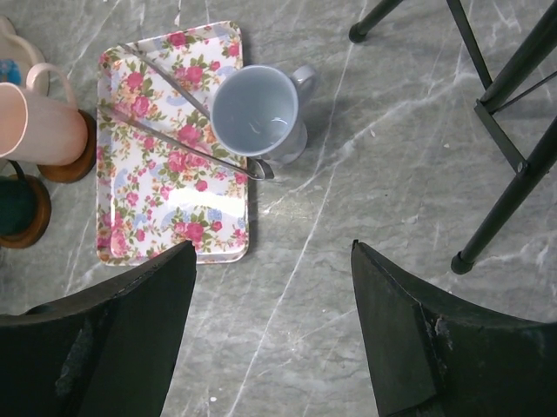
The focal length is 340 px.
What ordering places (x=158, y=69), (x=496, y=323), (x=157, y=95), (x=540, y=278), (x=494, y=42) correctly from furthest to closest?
(x=157, y=95)
(x=158, y=69)
(x=494, y=42)
(x=540, y=278)
(x=496, y=323)

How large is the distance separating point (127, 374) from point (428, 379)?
72mm

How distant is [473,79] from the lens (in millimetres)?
353

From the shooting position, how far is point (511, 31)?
13.66 inches

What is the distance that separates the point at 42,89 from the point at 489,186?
2.020ft

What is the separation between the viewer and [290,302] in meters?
0.385

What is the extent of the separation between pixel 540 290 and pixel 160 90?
48.8 cm

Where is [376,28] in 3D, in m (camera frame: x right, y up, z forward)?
(0.104, 0.203, 0.385)

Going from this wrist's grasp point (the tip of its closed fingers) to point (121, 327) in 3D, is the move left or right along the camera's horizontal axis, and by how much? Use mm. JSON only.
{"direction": "left", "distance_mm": 35}

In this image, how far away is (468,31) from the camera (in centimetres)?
27.4

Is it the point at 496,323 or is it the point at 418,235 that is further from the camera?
the point at 418,235

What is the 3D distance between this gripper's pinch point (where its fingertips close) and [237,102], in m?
0.222

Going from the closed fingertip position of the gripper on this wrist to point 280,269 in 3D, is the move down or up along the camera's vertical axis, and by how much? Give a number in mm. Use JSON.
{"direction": "down", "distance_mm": 53}

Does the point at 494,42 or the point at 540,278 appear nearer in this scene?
the point at 540,278

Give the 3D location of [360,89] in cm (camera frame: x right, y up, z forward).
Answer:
(8.6, 13.3, 38.4)

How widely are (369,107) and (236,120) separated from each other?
0.151 metres

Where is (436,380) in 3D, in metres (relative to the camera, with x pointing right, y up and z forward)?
(0.029, -0.033, 0.065)

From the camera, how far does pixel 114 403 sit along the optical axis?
81mm

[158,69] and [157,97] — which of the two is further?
[157,97]

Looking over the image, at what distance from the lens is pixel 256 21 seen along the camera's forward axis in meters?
0.426

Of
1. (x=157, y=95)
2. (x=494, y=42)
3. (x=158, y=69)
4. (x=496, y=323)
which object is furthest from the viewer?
(x=157, y=95)

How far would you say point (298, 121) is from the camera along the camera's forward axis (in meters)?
0.310

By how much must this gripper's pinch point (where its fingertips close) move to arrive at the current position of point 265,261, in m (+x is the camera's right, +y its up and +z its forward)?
(-0.017, -0.045, 0.248)

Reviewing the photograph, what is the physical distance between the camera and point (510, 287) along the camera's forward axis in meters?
0.328

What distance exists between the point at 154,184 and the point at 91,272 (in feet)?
0.499

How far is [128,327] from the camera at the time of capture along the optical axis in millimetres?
87

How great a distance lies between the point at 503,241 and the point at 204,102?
1.218 ft
